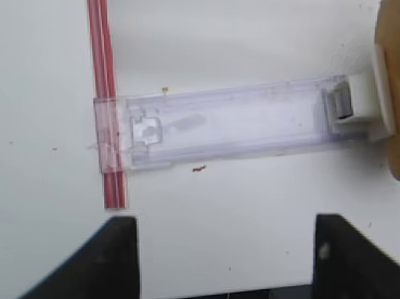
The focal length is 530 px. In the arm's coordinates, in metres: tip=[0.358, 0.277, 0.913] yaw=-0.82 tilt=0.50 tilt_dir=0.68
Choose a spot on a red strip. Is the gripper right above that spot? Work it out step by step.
Red strip: pixel (99, 60)
Going straight down, the gripper lands at: (211, 220)
Gap right in the picture ≈ -0.060 m
Gap up in the picture ≈ 0.084 m
Picture right, in the arm's axes = (cos(yaw), sin(yaw)) = (cos(-0.82), sin(-0.82)) = (0.682, -0.731)
Picture up, in the arm's axes = (-sin(yaw), cos(yaw)) = (0.731, 0.682)
Move = gap right × picture right + gap up × picture up = -0.060 × (0.682, -0.731) + 0.084 × (0.731, 0.682) = (0.020, 0.101) m
Target = tip + move = (0.358, 0.277) + (0.020, 0.101) = (0.378, 0.378) m
Distance to move = √(0.020² + 0.101²) = 0.103 m
Lined up (within 0.02 m)? 0.103 ≥ 0.02, so no
